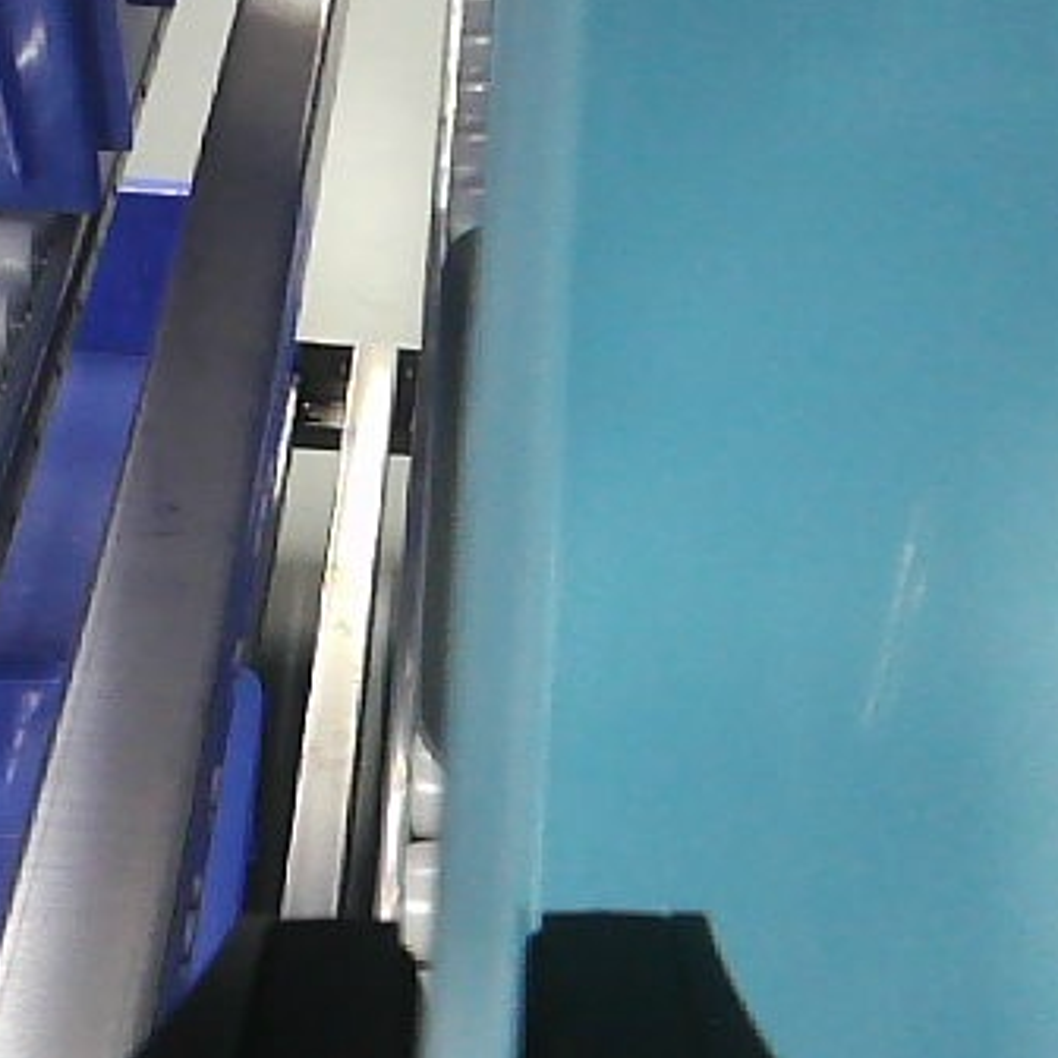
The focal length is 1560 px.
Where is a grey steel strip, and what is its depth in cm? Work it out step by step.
Pixel: (121, 820)
Opposite edges: (106, 549), (262, 589)
Size in the image = √((262 - 106)² + (589 - 549)²) = 161 px
Real size ≈ 4.2 cm
Depth = focal length · real size / size in the image = 1560 · 4.2 / 161 = 40.7 cm
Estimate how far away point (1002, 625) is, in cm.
19.5
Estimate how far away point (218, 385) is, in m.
0.45
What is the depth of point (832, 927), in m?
0.20
